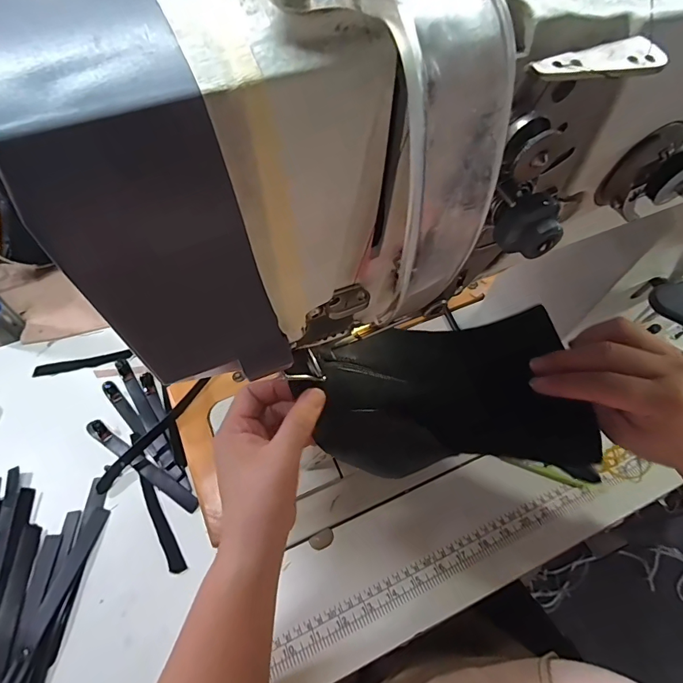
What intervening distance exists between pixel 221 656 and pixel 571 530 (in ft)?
1.121

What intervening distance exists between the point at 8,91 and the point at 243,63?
50mm

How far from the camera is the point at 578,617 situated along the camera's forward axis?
0.960 m

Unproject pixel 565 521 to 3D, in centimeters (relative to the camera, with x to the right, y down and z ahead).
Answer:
(22.5, 18.1, 42.3)

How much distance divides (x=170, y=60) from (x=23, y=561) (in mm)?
499

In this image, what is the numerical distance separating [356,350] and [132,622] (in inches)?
12.82

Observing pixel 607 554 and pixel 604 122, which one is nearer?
pixel 604 122

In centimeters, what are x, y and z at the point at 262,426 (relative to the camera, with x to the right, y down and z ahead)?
(-5.9, 6.4, 31.5)

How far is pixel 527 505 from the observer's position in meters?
0.432

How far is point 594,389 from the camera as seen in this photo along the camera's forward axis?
273 millimetres

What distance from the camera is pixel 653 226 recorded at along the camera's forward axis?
0.303 meters

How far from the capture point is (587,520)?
0.422 m

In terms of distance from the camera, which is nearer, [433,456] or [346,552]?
[433,456]

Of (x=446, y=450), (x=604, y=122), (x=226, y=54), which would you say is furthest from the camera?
(x=446, y=450)

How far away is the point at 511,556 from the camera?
0.406m

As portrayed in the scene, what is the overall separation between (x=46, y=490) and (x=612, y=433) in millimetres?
545

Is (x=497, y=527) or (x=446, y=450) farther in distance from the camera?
(x=497, y=527)

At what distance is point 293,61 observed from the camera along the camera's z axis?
0.101 m

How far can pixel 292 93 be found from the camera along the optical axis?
0.339ft

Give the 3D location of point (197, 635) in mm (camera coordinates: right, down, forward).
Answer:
(-95, 194, 277)

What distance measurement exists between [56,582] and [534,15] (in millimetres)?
541

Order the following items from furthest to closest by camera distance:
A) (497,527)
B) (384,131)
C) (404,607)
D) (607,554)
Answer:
(607,554) > (497,527) > (404,607) > (384,131)

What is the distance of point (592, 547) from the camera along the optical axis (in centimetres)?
100.5
